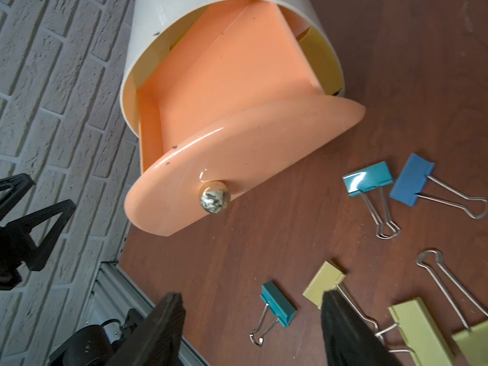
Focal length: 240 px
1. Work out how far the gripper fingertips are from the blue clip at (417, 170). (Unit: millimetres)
251 mm
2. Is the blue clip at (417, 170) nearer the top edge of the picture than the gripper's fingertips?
yes
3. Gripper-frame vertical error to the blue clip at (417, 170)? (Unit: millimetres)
down: 29 mm
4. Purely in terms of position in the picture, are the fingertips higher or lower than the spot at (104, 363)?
higher
